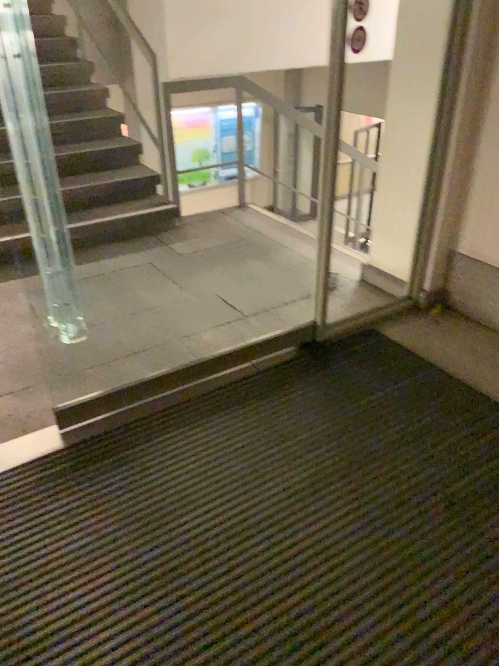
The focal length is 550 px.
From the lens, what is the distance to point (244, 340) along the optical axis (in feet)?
8.81

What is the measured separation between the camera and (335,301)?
9.56 feet

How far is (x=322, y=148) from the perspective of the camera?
224 cm

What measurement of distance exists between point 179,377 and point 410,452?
1.00 m

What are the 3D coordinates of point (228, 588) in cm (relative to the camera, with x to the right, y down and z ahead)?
(-6, 74, 156)

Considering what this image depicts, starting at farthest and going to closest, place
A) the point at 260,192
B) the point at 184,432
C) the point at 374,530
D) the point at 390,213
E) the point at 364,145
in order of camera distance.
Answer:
the point at 260,192 > the point at 364,145 > the point at 390,213 > the point at 184,432 > the point at 374,530

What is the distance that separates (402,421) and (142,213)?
8.51 feet

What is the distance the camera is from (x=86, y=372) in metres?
2.51

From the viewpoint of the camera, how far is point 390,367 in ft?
8.19

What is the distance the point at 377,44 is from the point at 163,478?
2.20m

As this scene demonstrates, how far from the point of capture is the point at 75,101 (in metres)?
4.23

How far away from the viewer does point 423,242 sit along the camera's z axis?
9.45 ft

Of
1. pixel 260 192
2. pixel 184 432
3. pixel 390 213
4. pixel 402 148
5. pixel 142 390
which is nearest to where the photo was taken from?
pixel 184 432

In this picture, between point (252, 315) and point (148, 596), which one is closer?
point (148, 596)

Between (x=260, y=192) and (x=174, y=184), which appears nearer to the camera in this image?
(x=174, y=184)

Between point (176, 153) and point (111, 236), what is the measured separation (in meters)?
0.76

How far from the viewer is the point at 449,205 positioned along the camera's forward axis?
2.69 meters

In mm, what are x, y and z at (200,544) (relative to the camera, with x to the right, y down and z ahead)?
(-148, 667, 1690)

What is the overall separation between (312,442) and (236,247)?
1.95 m

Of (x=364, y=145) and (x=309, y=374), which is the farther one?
(x=364, y=145)

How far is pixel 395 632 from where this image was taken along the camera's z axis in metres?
1.44

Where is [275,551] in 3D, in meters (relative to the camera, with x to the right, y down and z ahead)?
(0.08, 0.68, 1.67)

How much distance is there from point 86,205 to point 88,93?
43.3 inches
